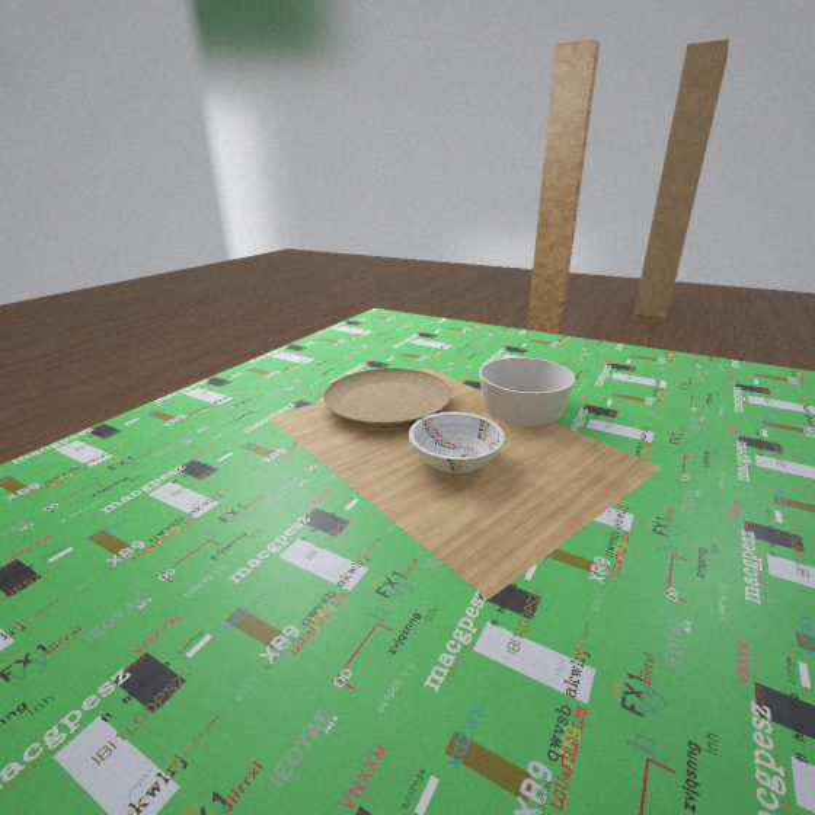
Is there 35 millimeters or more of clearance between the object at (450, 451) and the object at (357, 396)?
no

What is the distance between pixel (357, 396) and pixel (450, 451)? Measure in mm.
~174 millimeters

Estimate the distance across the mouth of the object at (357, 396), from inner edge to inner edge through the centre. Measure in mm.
~158 millimeters

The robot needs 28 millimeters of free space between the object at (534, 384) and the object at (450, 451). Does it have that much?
yes

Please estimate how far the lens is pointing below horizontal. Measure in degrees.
~26 degrees

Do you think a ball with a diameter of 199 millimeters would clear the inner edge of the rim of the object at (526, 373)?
no

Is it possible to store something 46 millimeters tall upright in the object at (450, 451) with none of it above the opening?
no

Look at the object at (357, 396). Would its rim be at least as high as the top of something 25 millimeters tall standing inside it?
no

